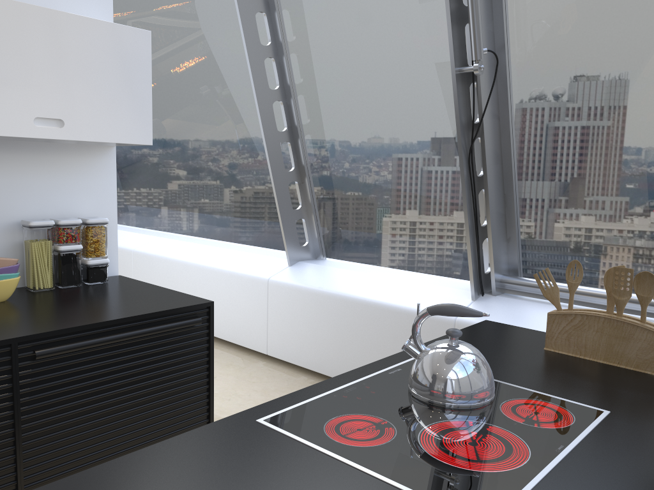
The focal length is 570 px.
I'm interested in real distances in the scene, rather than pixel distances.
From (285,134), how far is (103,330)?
2378 mm

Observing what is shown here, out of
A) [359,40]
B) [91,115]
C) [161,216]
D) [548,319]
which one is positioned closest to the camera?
[548,319]

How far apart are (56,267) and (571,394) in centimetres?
221

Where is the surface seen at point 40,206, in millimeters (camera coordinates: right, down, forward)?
(-1332, -180, 2634)

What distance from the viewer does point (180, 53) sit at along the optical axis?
4739 mm

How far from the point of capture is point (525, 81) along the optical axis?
294cm

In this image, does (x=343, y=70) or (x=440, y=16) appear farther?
(x=343, y=70)

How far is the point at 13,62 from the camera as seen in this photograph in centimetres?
218

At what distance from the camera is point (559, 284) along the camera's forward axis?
309 centimetres

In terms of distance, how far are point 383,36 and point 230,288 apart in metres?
2.20

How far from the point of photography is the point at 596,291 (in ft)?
9.68

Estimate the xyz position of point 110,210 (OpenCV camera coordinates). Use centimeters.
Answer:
(-110, -18, 289)

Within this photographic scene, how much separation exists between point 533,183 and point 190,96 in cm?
304

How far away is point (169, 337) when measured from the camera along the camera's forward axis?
7.50 feet

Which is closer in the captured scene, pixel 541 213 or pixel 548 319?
pixel 548 319

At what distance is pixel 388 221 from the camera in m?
3.89

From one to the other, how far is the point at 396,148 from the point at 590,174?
119 cm

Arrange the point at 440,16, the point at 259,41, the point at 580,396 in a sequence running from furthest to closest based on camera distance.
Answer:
the point at 259,41 > the point at 440,16 > the point at 580,396

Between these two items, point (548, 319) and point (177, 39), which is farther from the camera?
point (177, 39)

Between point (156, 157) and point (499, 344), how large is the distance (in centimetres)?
447

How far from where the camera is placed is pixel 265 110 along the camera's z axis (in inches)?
155

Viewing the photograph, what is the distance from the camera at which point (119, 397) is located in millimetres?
2144

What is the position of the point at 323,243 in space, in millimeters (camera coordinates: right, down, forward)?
(-27, -12, 4410)
